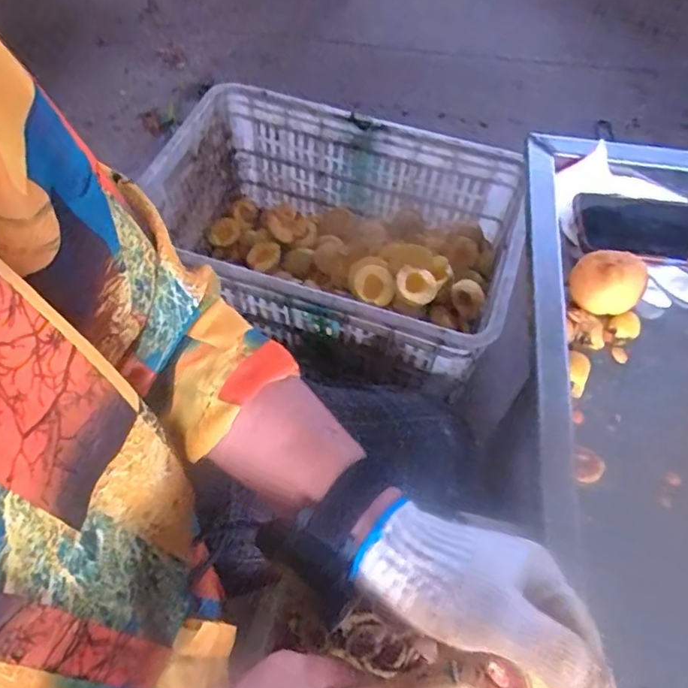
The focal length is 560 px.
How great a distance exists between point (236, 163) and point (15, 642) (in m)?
0.932

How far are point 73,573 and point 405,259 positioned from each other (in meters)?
0.633

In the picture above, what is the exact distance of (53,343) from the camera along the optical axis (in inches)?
8.56

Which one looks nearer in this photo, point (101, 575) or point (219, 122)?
point (101, 575)

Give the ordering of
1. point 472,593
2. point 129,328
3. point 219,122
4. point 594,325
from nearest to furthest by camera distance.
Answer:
point 472,593, point 129,328, point 594,325, point 219,122

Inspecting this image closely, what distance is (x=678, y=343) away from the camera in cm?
51.3

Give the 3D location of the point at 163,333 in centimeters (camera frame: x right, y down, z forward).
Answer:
(-9.8, -0.6, 30.3)

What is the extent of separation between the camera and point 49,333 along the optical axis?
215 mm

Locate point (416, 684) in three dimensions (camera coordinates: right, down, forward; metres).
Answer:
(0.033, 0.156, 0.257)

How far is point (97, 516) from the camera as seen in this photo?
26.8 cm

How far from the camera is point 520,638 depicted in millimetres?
238

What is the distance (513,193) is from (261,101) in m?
0.432

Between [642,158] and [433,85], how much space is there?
1.107 meters

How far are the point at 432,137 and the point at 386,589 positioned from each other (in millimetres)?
753

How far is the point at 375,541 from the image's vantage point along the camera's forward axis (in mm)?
272

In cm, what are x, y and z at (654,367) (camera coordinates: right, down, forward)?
(27.4, 2.1, 49.8)

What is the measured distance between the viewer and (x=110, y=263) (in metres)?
0.269

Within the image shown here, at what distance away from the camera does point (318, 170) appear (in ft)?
3.214

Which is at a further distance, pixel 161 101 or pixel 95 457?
pixel 161 101

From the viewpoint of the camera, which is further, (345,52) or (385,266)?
(345,52)

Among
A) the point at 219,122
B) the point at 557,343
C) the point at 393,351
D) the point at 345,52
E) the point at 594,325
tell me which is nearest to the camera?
the point at 557,343

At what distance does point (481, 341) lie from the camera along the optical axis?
656 millimetres

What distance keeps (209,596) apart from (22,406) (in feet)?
0.741
